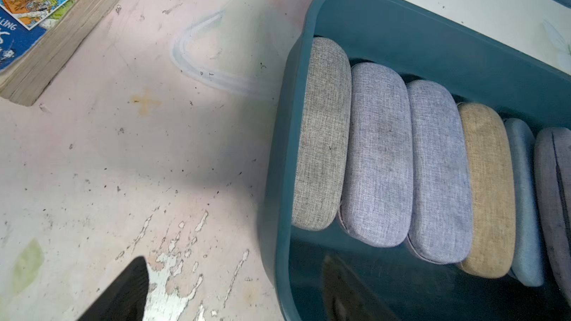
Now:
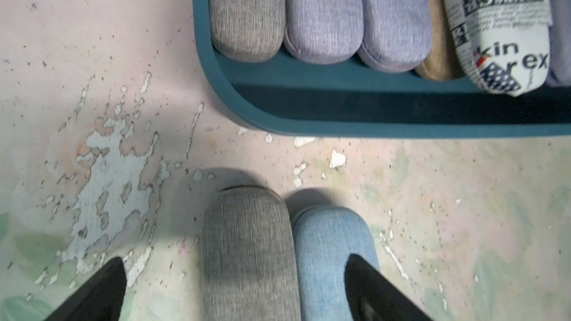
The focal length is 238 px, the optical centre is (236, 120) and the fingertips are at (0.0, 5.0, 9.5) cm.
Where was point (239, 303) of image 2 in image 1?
out of view
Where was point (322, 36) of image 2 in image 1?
[373, 228]
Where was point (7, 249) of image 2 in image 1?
out of view
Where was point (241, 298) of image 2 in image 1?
out of view
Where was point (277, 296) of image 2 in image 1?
out of view
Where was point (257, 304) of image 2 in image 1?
out of view
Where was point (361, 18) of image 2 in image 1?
[410, 213]
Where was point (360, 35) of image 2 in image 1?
[406, 230]
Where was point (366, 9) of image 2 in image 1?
[415, 203]
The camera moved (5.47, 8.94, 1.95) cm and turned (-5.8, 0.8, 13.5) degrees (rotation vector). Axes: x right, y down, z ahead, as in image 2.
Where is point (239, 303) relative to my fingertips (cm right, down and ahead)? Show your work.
In image 1: out of view, so can't triangulate
Estimated depth ~ 13.4 cm
Right of the camera ~ 0.2 cm
Down from the camera ~ 9.7 cm
From the fingertips = (right, down, depth) - fingertips = (0.2, 9.7, 13.4) - (0.0, 5.0, 9.5) = (0.2, 4.7, 3.9) cm
Between the fingers? no
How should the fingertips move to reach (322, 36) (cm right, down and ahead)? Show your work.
In image 1: (373, 228)
Lens distortion: small, but non-square pixels can throw off triangulation
Estimated depth ~ 17.2 cm
Right of the camera ~ 6.3 cm
Down from the camera ~ -5.7 cm
From the fingertips = (right, down, depth) - fingertips = (6.3, -5.7, 17.2) - (0.0, 5.0, 9.5) = (6.3, -10.7, 7.7) cm
Between the fingers? no
